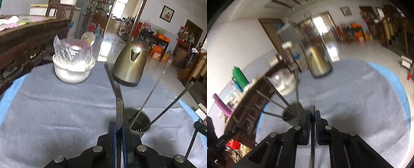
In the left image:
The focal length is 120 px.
From the viewpoint of this photo, the kettle located at (131, 68) is 55.2 cm away.
Between the white bowl located at (73, 73) and the surface at (15, 125), the greater distance from the camera belongs to the white bowl located at (73, 73).
From where the picture was taken, the surface at (92, 39) is about 250.1 cm away.
Measured from the camera, the closer of the round grey tabletop located at (53, 107) and the dark holder located at (140, 123) is the dark holder.
The depth at the surface at (90, 15) is 317.3 cm.
